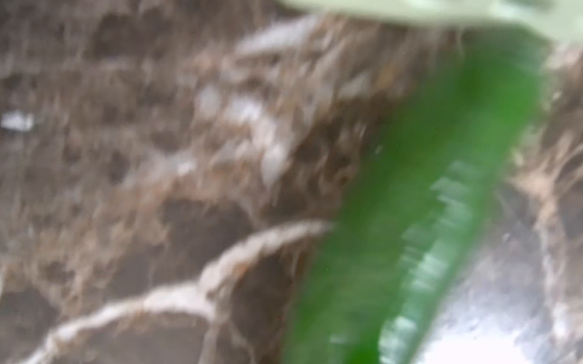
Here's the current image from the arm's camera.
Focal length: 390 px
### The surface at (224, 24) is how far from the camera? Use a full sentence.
The distance from the camera to the surface at (224, 24) is 3.6 inches.

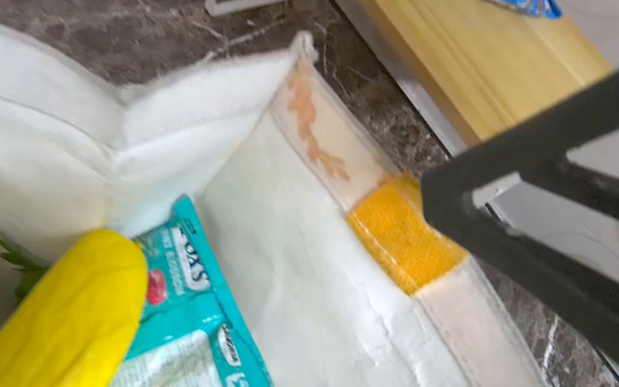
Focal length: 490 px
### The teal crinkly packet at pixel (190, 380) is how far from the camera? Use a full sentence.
The distance from the camera to the teal crinkly packet at pixel (190, 380) is 9.0 inches.

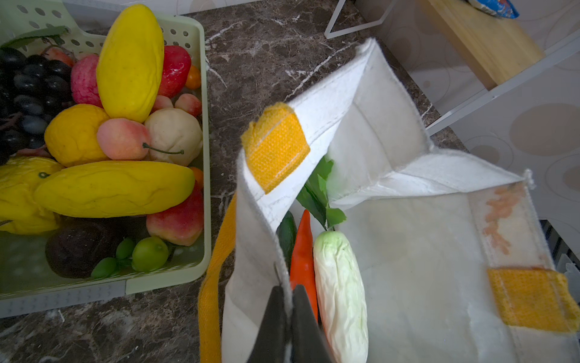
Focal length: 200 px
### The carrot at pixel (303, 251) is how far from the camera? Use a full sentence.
The distance from the camera to the carrot at pixel (303, 251) is 9.6 inches.

